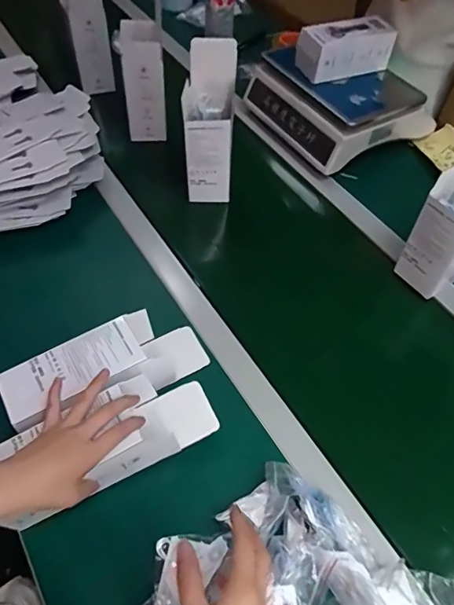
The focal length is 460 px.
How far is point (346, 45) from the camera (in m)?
0.804
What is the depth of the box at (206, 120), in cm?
74.6
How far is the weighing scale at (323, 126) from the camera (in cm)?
91.6
